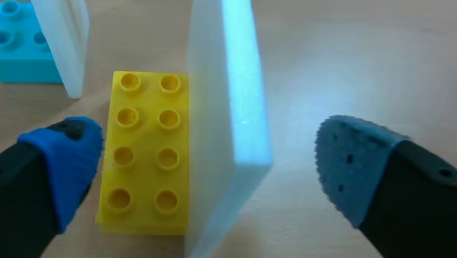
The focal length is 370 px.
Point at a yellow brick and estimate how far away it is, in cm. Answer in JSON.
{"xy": [145, 150], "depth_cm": 13.9}
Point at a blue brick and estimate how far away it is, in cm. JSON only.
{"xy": [21, 53], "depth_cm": 15.1}
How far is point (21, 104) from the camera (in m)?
0.16
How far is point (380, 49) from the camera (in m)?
0.19
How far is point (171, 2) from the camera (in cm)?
19.3
